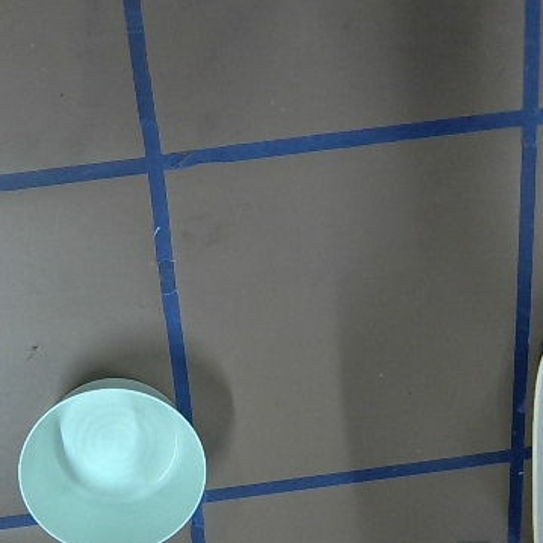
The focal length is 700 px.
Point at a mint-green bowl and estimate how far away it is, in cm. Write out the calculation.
Position in the image: (111, 468)
Endpoints: (46, 531), (179, 411)
Span in the image = sqrt((179 - 46)**2 + (531 - 411)**2) = 179 px
Real span ~ 11.9 cm
Distance = focal length * real span / span in the image = 700 * 11.9 / 179 = 46.5 cm
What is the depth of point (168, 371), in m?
0.47
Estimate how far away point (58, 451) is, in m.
0.48
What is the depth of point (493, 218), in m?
0.45
